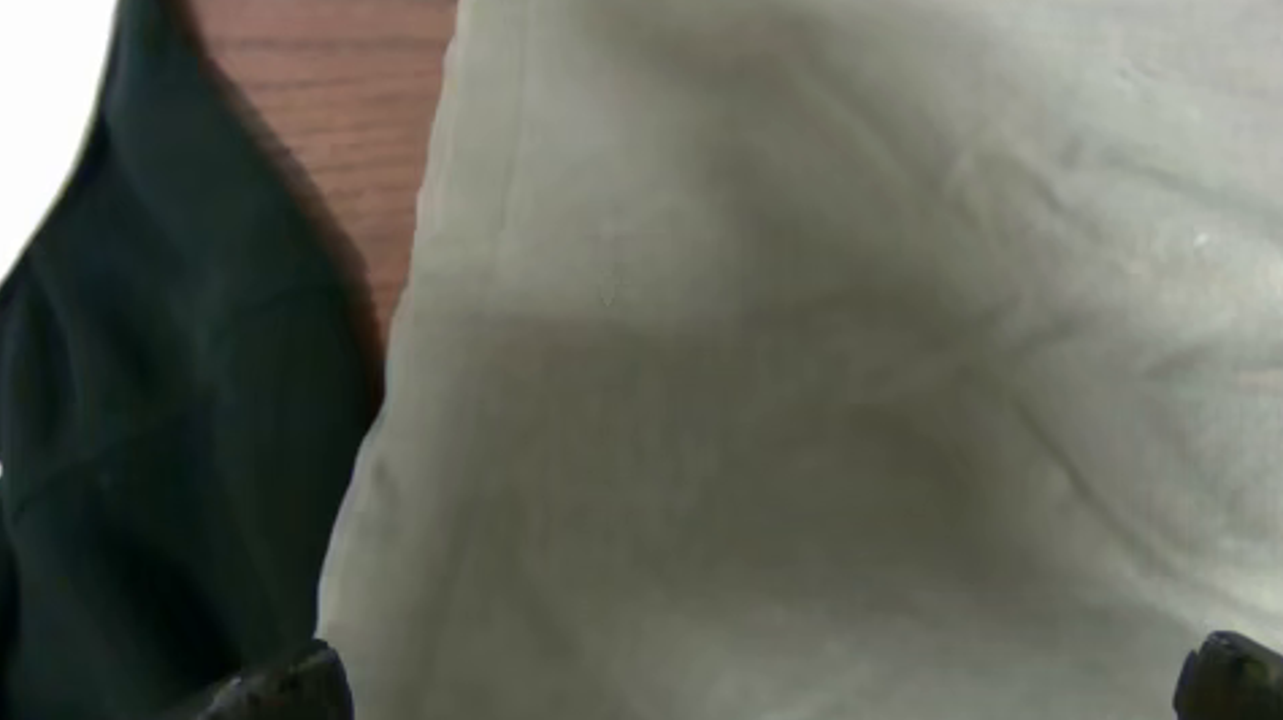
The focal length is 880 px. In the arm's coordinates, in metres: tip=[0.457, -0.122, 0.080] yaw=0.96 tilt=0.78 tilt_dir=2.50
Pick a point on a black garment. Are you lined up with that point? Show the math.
Black garment: at (125, 453)
Spot straight below the gripper: (748, 675)
Gap right in the image ~ -0.124 m
Gap up in the image ~ 0.040 m
Image right, in the arm's axes = (cos(yaw), sin(yaw)) = (cos(0.96), sin(0.96)) = (0.574, 0.819)
Image up, in the arm's axes = (-sin(yaw), cos(yaw)) = (-0.819, 0.574)
Move = gap right * image right + gap up * image up = -0.124 * (0.574, 0.819) + 0.040 * (-0.819, 0.574) = (-0.104, -0.079) m
Target = tip + move = (0.457, -0.122) + (-0.104, -0.079) = (0.353, -0.201) m
Distance to move = sqrt((-0.104)**2 + (-0.079)**2) = 0.131 m
Lined up (within 0.02 m)? 0.131 >= 0.02, so no
